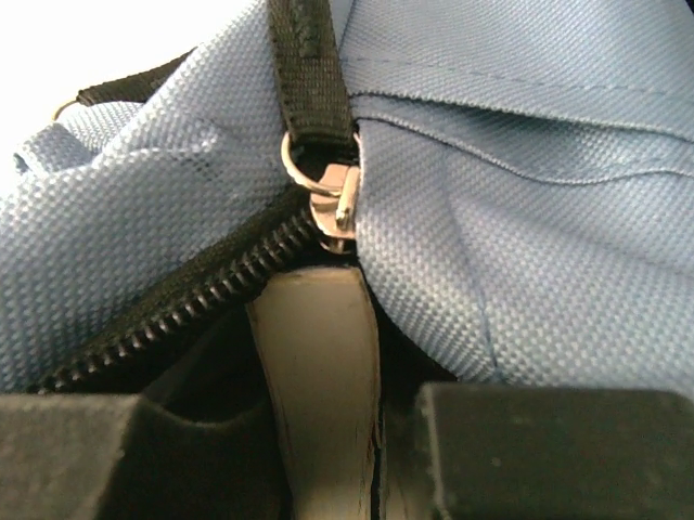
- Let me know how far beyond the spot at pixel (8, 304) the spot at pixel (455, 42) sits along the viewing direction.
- 0.032 metres
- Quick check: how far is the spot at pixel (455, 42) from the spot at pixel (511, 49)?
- 0.011 metres
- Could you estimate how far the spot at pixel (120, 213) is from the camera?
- 0.071 metres
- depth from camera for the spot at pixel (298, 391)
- 0.084 metres
